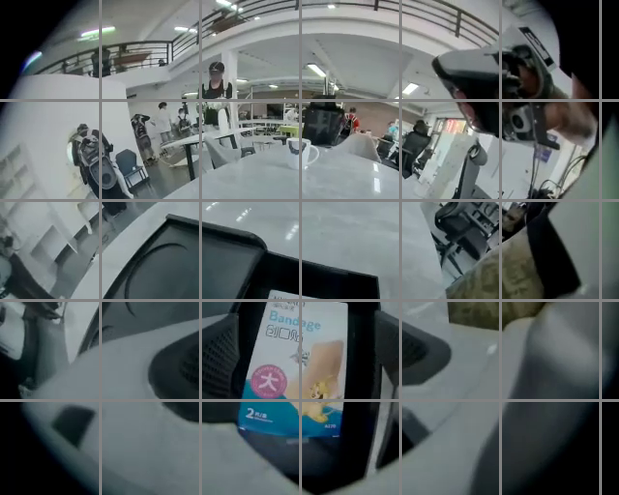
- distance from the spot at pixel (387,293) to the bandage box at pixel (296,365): 6 inches
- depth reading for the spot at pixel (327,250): 9 inches
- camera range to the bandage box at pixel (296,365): 4 inches
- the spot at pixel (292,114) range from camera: 100 inches
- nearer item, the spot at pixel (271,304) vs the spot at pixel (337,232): The spot at pixel (271,304)
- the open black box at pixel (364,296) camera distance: 6 inches
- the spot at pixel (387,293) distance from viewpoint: 7 inches
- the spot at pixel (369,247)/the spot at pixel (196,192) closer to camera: The spot at pixel (369,247)
